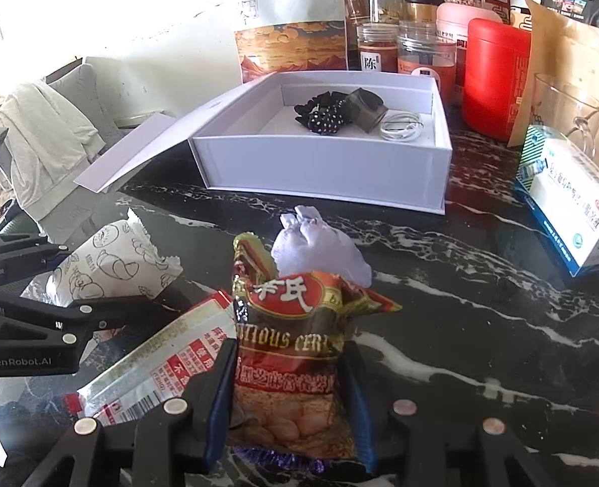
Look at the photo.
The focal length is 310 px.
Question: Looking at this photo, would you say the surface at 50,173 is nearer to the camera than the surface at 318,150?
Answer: No

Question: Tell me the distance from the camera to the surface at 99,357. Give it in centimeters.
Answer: 17.8

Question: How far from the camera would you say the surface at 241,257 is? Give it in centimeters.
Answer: 12.7

